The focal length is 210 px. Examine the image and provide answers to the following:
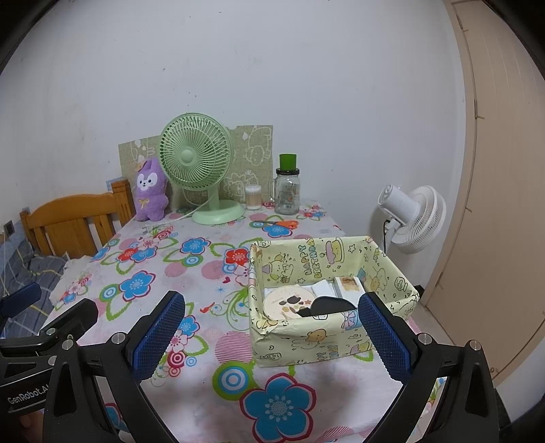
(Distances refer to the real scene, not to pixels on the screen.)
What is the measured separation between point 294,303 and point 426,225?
60.0cm

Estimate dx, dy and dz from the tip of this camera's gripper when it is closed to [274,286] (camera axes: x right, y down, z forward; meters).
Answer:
(0.005, 0.050, 0.211)

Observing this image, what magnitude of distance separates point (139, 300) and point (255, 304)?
0.263 m

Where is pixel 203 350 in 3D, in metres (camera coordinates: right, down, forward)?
(-0.093, 0.160, 0.247)

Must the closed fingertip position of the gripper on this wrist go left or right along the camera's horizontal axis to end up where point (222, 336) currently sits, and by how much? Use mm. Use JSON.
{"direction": "left", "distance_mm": 70}

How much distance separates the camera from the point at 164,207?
0.654 m

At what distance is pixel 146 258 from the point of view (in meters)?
0.446

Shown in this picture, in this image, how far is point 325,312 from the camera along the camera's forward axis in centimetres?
23.8

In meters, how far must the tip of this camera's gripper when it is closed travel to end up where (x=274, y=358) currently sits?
0.128

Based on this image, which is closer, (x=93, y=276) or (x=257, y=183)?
(x=93, y=276)

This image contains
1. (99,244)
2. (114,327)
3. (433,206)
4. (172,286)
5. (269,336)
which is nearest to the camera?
(269,336)

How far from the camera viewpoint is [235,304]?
330mm

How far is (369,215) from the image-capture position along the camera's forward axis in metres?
0.859

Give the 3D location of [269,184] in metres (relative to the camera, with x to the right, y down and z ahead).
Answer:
(-0.005, -0.180, 0.755)

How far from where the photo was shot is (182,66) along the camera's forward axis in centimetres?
51.2

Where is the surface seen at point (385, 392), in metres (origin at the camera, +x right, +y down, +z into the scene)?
(0.140, 0.194, 0.172)

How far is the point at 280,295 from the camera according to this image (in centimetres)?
28.3

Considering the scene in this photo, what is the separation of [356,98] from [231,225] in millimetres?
657

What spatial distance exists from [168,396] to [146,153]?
757 mm

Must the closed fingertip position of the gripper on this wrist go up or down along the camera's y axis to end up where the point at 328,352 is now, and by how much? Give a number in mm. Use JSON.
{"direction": "down", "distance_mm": 104}

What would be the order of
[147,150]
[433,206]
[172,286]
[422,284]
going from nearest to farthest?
[172,286], [433,206], [147,150], [422,284]

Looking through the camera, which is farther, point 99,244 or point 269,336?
point 99,244

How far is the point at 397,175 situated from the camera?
782 millimetres

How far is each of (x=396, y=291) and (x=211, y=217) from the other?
1.726 feet

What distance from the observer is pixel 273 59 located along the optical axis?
54.3 cm

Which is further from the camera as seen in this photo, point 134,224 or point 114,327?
point 134,224

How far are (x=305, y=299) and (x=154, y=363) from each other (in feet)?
0.750
